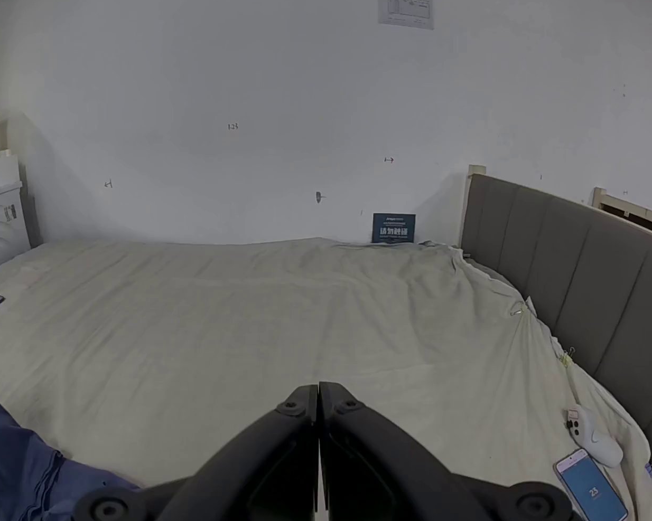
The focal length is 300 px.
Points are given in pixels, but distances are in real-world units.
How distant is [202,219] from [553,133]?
1.63 meters

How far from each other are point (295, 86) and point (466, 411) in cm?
113.2

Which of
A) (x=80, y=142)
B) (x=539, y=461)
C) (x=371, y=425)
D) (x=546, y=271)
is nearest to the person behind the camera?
(x=371, y=425)

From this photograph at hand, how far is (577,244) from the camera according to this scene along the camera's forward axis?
0.48 meters

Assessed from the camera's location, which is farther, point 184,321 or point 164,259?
point 164,259

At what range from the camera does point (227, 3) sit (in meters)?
0.86

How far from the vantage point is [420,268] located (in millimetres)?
897

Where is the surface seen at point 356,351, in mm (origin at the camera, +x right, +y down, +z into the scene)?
(59, 174, 553)

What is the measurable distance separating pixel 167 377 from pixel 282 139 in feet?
3.03

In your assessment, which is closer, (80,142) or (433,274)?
(433,274)

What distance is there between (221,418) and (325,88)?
109.0 cm

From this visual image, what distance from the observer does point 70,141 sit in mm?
1034

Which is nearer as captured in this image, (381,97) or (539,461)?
(539,461)

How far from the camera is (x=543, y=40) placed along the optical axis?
2.864 ft

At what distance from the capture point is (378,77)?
0.99 metres

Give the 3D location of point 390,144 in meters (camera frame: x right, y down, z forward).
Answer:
(0.250, -0.448, 1.093)

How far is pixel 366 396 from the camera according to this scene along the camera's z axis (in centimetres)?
45.2

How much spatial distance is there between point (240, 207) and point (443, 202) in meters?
0.84

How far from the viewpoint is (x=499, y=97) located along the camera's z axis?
1.00 meters

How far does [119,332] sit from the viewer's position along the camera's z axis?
559 millimetres

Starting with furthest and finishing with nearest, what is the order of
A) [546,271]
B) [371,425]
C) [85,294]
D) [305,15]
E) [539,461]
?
1. [305,15]
2. [85,294]
3. [546,271]
4. [539,461]
5. [371,425]

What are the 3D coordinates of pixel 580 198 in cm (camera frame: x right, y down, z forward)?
(129.5, -31.1, 114.3)

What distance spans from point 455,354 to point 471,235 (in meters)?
0.62
